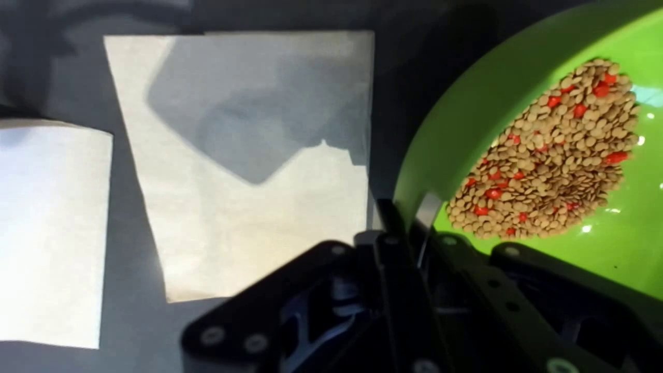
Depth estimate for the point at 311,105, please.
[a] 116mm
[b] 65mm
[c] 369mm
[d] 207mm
d
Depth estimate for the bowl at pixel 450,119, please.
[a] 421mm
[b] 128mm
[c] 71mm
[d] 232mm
b
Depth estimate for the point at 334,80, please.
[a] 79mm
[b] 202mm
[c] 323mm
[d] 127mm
b
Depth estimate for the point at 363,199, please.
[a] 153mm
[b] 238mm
b
